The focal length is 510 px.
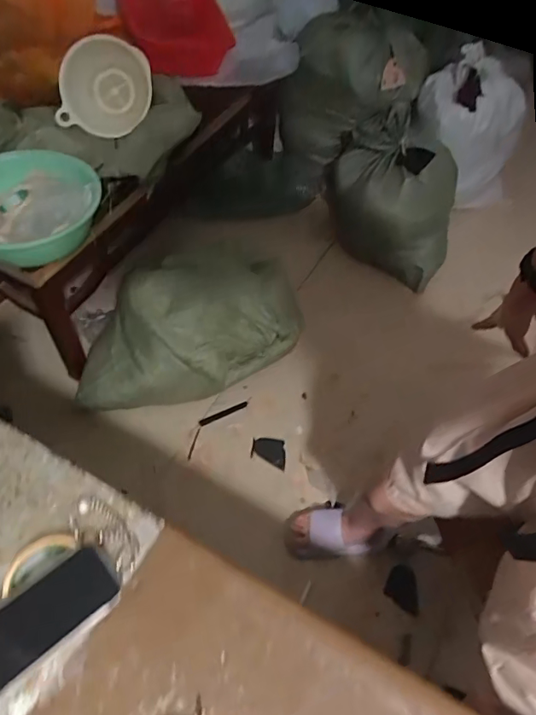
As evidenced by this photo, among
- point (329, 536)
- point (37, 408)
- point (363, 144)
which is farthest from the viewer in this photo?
point (363, 144)

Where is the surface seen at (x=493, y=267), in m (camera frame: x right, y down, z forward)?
(0.799, -0.319, 1.797)

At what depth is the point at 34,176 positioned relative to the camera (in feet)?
3.807

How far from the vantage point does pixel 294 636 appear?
547 mm

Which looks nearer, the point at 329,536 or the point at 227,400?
the point at 329,536

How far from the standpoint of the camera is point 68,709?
0.510 meters

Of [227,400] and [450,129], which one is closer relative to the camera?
[227,400]

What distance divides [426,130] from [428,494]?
1403mm

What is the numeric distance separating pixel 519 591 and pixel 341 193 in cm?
141.9

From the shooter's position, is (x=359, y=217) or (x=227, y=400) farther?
(x=359, y=217)

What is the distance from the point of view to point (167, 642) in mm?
534

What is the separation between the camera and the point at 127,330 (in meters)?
1.310

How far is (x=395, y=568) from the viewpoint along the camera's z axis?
124.7cm

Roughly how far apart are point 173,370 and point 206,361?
0.415ft

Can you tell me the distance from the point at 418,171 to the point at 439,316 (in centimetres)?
47.9

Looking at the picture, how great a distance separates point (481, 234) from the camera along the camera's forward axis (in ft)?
5.942

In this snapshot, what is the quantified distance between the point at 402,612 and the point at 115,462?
818 mm

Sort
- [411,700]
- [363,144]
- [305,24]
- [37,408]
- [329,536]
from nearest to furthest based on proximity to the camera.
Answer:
[411,700] → [329,536] → [37,408] → [363,144] → [305,24]

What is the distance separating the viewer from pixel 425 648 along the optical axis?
1.159 meters

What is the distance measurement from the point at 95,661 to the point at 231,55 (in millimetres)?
1610

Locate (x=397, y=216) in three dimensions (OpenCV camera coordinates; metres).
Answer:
(0.426, -0.465, 1.672)

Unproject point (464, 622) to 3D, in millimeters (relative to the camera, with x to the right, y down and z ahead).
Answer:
(451, 608, 1164)

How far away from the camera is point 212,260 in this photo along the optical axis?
143.6cm
